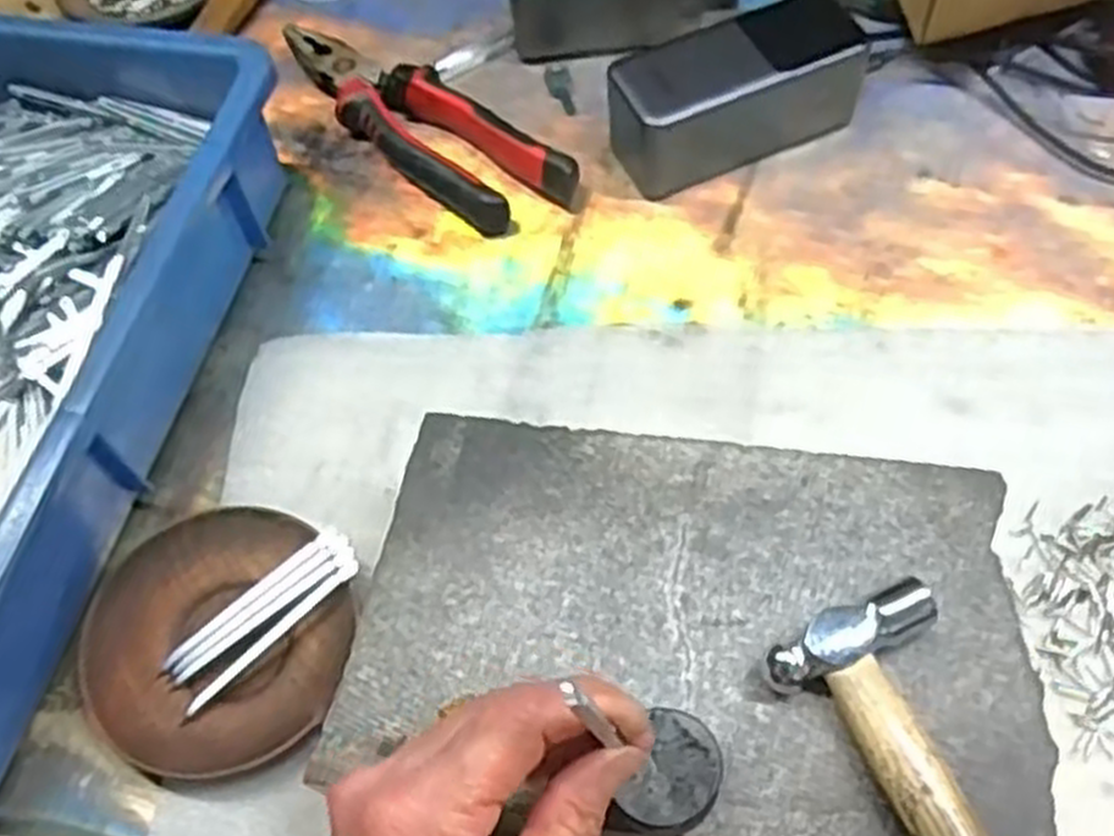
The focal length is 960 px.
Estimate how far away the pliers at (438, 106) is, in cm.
53.8
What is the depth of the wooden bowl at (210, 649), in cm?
41.1
